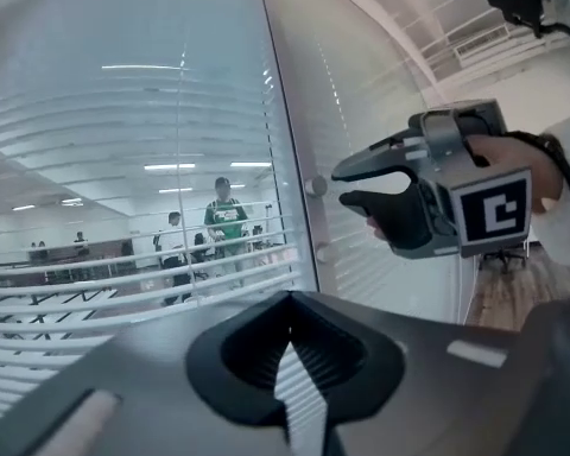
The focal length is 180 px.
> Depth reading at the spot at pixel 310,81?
I'd say 281 mm.
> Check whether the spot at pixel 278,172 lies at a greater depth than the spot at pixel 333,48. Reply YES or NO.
NO
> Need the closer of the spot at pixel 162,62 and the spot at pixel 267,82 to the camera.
Pretty sure it's the spot at pixel 162,62.
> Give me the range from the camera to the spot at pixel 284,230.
Estimated at 253 mm.
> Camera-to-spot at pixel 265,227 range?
242 mm, roughly.
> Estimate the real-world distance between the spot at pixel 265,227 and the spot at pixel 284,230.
I'd say 28 mm.
